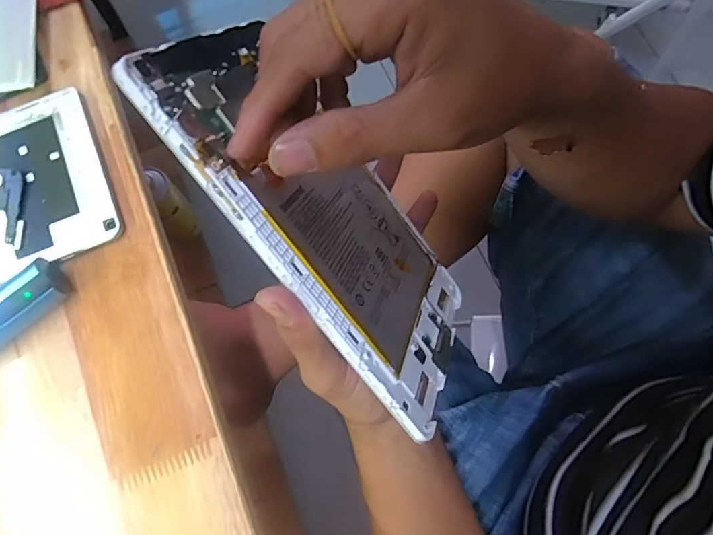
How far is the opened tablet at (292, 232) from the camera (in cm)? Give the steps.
Opposite edges: (128, 54), (435, 434)
Actual size ≈ 24.1 cm
Apparent size = √((435 − 128)² + (434 − 54)²) = 489 px
Focal length ≈ 470 px
Distance = focal length × actual size / apparent size = 470 × 24.1 / 489 = 23.2 cm
